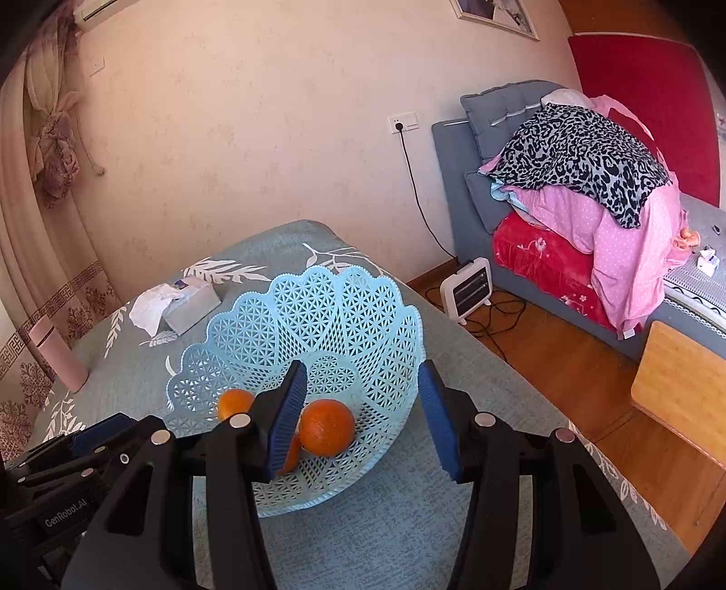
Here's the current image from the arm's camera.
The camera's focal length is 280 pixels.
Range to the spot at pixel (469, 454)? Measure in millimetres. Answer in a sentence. From the look of it, the spot at pixel (469, 454) is 65 mm from the camera.
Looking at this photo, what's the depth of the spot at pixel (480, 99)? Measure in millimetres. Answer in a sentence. In this image, the depth of the spot at pixel (480, 99) is roughly 1023 mm.
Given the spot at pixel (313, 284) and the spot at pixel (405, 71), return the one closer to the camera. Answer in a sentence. Looking at the spot at pixel (313, 284) and the spot at pixel (405, 71), what sits nearer the lens is the spot at pixel (313, 284).
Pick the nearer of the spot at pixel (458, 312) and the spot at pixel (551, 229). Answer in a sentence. Between the spot at pixel (458, 312) and the spot at pixel (551, 229), the lens is nearest to the spot at pixel (551, 229).
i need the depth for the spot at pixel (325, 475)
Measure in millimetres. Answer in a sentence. The spot at pixel (325, 475) is at a depth of 142 mm.
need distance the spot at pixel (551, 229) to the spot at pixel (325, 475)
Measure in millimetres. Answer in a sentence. As the crow flies, the spot at pixel (551, 229) to the spot at pixel (325, 475) is 1232 mm.
